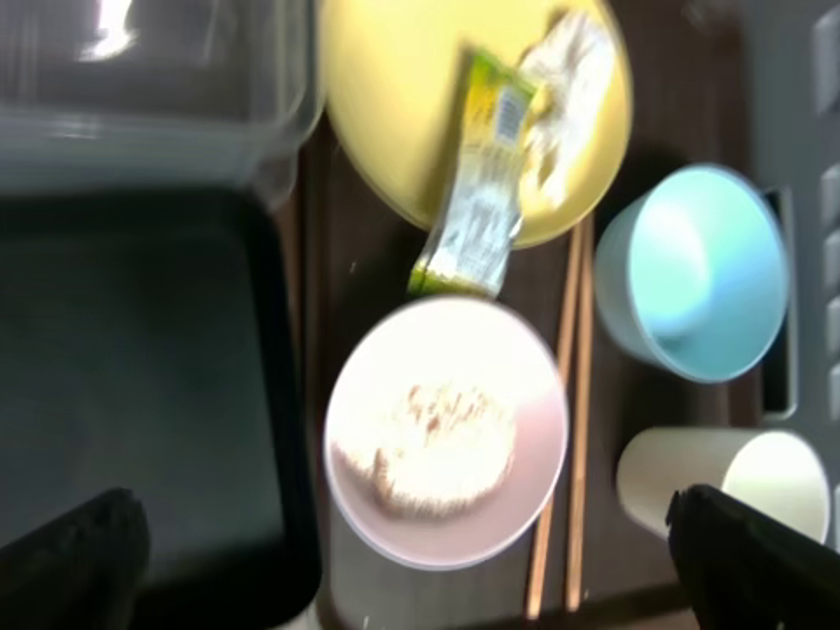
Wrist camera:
Prompt: How deep is the light blue bowl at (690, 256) relative to the fingertips, in the gripper's pointing direction? In mm, please.
Response: 271 mm

Prompt: How much more forward travel do the fingers need to be level with the yellow plate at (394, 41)? In mm, please.
Response: 264 mm

Prompt: With depth held fixed, what translation aligns the gripper with the yellow plate? In mm, please.
Response: left 5 mm / up 71 mm

Prompt: If the gripper were to line up with the cup at (760, 464), would it shift left or right?
Response: right

Prompt: Could you work out how far sideways the hand must move to line up with the light blue bowl? In mm, please.
Response: right 182 mm

Prompt: How far forward must the end effector still travel before its fingertips draw level with the cup at (760, 464)? In mm, please.
Response: 154 mm

